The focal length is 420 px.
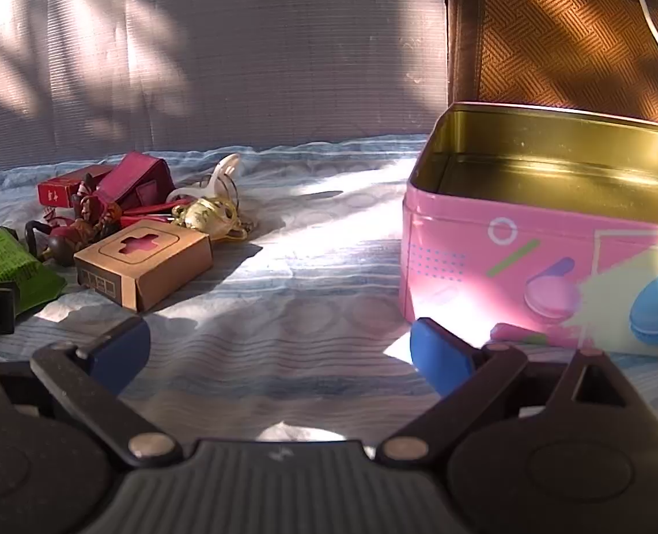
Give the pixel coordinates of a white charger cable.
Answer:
(645, 8)

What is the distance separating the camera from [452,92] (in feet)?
1.433

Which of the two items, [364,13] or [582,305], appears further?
[364,13]

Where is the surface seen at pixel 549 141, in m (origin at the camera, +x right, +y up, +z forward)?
(0.248, 0.130, 0.418)

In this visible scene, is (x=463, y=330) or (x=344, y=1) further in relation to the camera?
(x=344, y=1)

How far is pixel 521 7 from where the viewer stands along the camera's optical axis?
374mm

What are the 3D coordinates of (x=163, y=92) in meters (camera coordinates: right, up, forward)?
(-0.186, 0.198, 0.437)

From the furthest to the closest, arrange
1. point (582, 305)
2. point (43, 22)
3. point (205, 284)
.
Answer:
point (43, 22) > point (205, 284) > point (582, 305)

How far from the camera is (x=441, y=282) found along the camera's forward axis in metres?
0.202

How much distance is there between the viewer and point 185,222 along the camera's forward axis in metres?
0.292

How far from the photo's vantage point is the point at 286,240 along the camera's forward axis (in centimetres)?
30.8

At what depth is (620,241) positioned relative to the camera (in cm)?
15.8

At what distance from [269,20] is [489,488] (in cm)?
46.2

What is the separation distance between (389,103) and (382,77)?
0.098 feet

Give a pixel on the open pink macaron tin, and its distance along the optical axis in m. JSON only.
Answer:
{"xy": [546, 267], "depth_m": 0.177}

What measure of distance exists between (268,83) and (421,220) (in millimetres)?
319

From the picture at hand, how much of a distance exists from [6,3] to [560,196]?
680 mm

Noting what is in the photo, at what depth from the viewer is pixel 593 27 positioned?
37.7 cm

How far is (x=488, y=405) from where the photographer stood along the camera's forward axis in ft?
0.234
